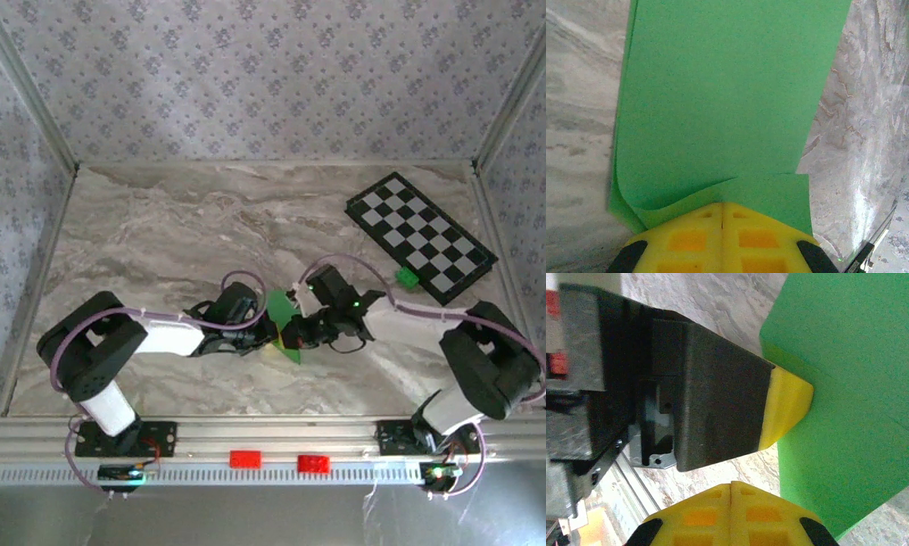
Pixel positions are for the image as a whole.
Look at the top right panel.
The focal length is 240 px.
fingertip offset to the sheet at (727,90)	Right 0.1 in, up 1.9 in and forward 0.3 in
